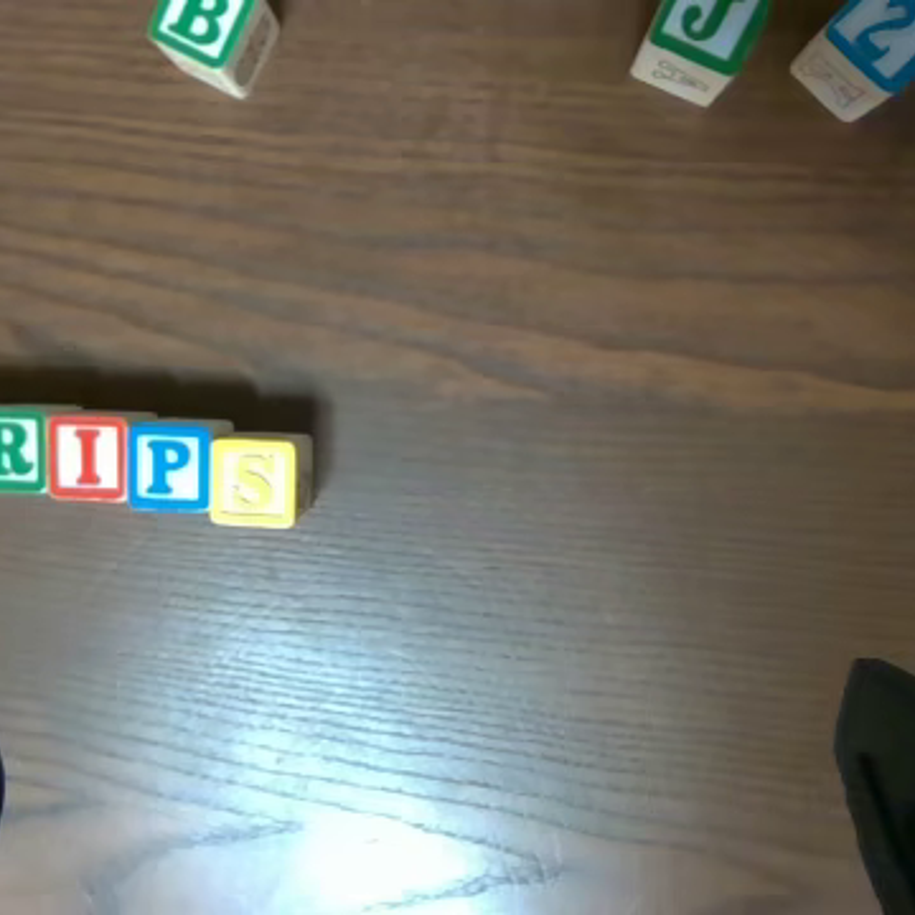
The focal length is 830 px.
the yellow cube @ (x=255, y=481) span across - 31 millimeters
